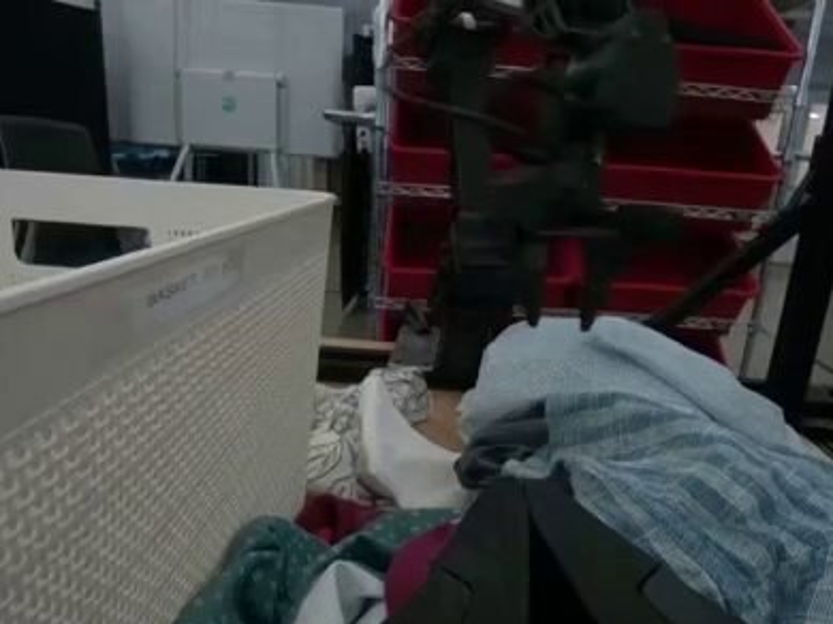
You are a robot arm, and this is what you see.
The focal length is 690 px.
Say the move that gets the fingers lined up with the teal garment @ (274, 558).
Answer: Left 8.4 cm; down 9.5 cm.
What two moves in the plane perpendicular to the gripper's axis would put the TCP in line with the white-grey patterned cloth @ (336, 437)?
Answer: Left 10.1 cm; down 13.7 cm.
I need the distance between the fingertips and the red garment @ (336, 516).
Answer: 30.0 cm.
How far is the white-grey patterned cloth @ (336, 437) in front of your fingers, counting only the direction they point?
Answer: 33.8 cm.
